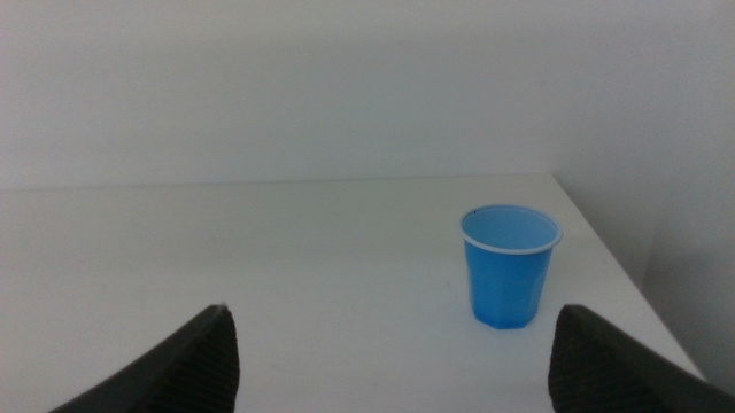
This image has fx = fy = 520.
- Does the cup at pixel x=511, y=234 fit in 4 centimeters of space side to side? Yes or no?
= no
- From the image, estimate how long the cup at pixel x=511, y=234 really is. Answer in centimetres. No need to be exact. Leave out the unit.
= 9
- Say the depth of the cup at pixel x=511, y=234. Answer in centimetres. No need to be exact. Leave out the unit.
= 40
